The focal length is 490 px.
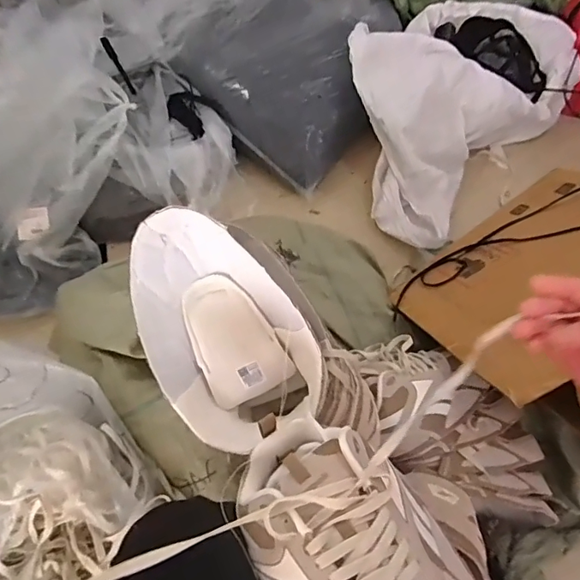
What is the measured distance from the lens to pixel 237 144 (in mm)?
1107

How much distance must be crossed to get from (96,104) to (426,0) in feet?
2.817

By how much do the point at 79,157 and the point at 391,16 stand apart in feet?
2.738

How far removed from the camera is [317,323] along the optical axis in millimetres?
507

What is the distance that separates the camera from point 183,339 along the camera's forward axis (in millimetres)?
524

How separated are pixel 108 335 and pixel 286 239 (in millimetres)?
315

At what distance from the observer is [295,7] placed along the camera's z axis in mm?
1215

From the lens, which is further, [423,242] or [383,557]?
[423,242]

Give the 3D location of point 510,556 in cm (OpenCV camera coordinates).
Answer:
(30.6, 37.1, 65.1)

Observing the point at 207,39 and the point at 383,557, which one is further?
the point at 207,39

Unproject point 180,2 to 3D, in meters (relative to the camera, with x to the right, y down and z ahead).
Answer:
(-0.262, -0.691, 1.215)

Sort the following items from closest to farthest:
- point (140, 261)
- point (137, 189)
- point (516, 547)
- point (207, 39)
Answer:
point (140, 261), point (516, 547), point (137, 189), point (207, 39)

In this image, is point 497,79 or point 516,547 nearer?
point 516,547

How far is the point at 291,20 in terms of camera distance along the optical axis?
1228 mm

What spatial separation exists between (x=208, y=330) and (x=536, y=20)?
124.4cm

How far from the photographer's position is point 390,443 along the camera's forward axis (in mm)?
375

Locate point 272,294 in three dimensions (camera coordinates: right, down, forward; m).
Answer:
(-0.017, 0.005, 0.485)

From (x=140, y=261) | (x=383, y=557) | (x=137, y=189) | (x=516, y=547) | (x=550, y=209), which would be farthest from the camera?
(x=137, y=189)

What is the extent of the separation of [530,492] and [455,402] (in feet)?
0.521

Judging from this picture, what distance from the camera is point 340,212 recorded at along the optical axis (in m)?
1.086

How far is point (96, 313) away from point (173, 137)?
1.551ft

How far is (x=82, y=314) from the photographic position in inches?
27.70

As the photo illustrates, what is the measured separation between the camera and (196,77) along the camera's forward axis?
110.6cm
